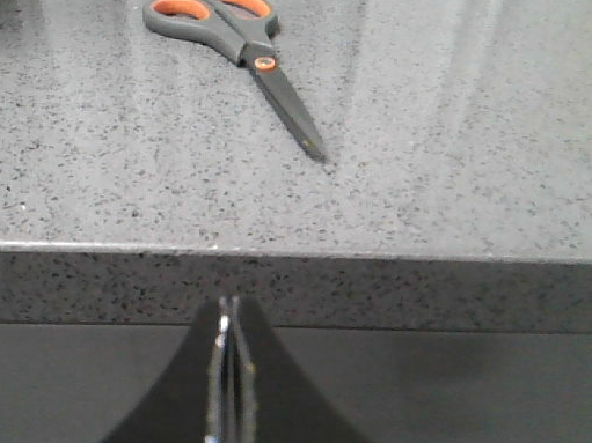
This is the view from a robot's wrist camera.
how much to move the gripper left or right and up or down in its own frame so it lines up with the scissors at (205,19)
The in-plane displacement from the gripper axis to the scissors at (205,19) amounts to 11 mm to the left and 45 mm up.

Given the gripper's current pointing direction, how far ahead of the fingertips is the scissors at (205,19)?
Along where the gripper points, the separation between its tips and the scissors at (205,19) is 255 mm.

